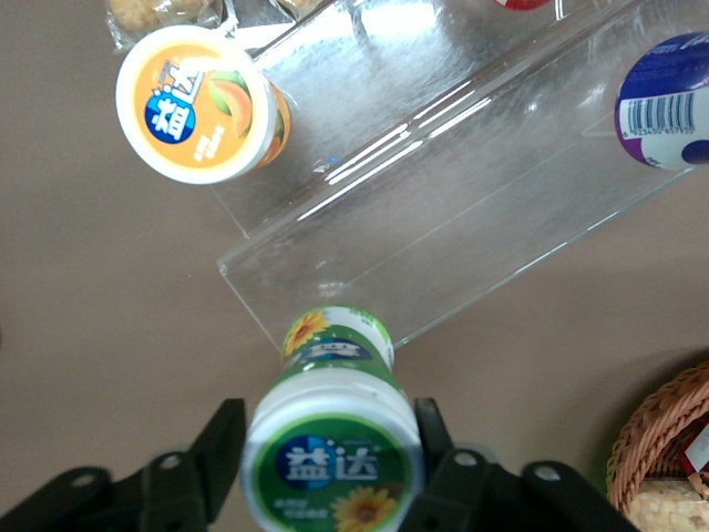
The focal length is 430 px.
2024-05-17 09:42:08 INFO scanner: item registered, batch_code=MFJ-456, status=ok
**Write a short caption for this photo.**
A robot gripper holds a green-and-white container beside a clear plastic stand on a brown surface.

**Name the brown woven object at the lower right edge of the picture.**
A wicker basket

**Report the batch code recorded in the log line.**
The batch code recorded is MFJ-456.

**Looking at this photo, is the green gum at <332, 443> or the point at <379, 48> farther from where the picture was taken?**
The point at <379, 48> is deeper.

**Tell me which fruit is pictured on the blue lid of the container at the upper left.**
The lid at the upper left is mainly orange rather than blue, and it shows an orange-coloured fruit with green leaves.

